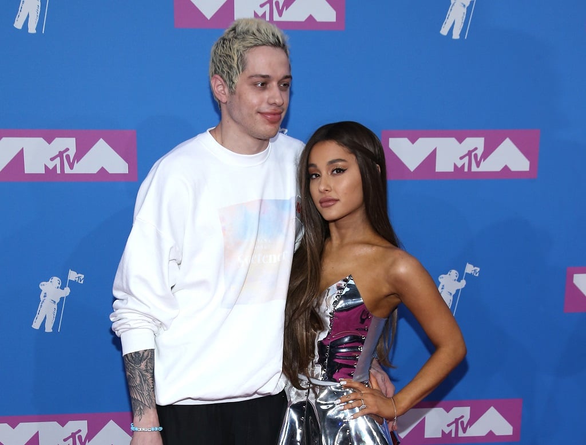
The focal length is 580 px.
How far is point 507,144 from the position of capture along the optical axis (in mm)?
2479

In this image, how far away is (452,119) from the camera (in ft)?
8.03

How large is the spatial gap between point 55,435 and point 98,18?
5.79 feet

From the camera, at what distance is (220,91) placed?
1831 millimetres

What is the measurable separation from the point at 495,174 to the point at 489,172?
1.1 inches

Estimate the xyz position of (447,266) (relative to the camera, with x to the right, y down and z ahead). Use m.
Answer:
(0.68, 0.20, 2.56)

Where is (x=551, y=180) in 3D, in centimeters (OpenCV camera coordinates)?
(113, -18, 253)

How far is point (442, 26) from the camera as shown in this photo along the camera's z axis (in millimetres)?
2375

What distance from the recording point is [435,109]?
2432 mm

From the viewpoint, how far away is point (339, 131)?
5.93 ft

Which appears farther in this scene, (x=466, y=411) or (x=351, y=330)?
(x=466, y=411)

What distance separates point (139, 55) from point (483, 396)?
2.12 m

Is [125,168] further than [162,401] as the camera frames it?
Yes

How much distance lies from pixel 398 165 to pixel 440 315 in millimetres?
884

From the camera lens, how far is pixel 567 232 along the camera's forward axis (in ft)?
8.44

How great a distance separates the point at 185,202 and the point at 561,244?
1.75 meters

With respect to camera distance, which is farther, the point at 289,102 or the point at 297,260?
the point at 289,102

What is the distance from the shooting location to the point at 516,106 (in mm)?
2459

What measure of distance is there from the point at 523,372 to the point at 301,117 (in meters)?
1.55

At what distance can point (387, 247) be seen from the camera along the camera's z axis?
5.91 feet

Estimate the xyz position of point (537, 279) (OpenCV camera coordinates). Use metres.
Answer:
(1.09, 0.25, 2.59)
